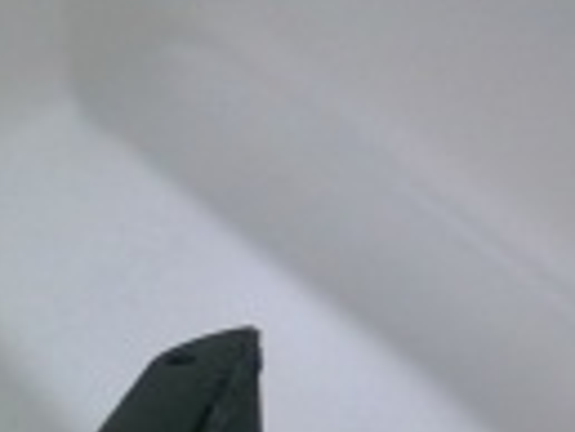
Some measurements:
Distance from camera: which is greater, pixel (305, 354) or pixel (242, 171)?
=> pixel (242, 171)
